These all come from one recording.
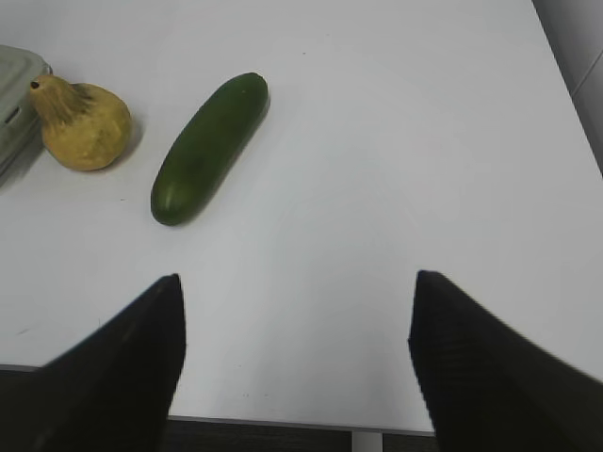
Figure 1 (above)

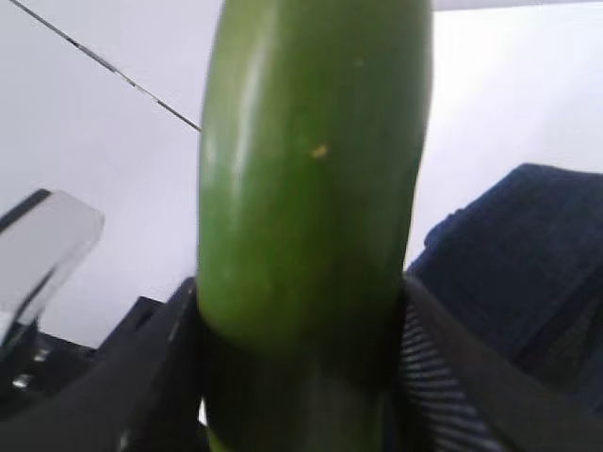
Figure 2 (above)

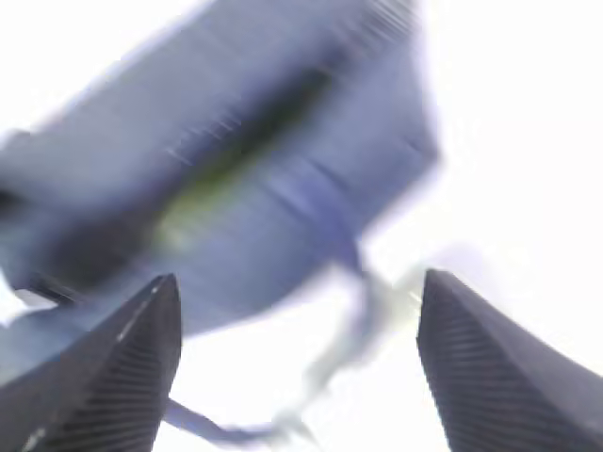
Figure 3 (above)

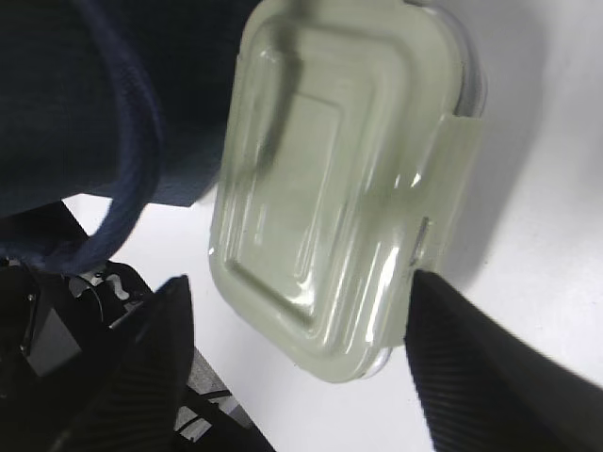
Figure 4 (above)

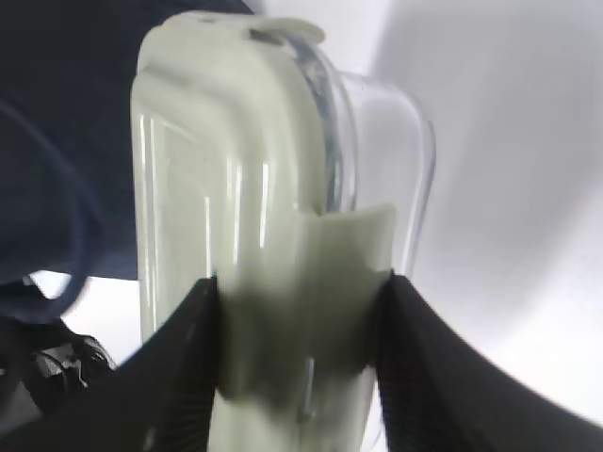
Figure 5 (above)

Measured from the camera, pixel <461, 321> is 251 mm away.
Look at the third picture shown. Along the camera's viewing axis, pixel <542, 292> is 290 mm out.
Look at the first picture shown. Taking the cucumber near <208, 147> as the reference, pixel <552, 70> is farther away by 124 mm.
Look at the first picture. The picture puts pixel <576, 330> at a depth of 347 mm.
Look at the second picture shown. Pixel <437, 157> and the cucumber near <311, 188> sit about 393 mm from each other.
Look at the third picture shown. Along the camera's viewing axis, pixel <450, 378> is 101 mm out.
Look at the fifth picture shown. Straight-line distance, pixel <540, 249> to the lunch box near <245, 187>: 183 mm.
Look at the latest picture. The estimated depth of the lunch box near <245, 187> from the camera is 95 mm.
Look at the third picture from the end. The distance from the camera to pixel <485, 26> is 326 mm.
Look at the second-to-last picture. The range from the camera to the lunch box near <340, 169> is 172 mm.
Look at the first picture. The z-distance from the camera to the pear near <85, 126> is 378 mm.
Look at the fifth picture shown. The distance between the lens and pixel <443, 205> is 257 mm.
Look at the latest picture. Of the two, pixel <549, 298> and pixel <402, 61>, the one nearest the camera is pixel <549, 298>.
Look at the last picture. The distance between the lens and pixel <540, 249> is 225 mm.
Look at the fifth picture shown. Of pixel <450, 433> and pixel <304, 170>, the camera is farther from pixel <304, 170>.
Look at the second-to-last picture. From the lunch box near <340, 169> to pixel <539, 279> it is 91 mm.
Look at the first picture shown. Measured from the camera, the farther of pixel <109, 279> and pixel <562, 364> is pixel <109, 279>.
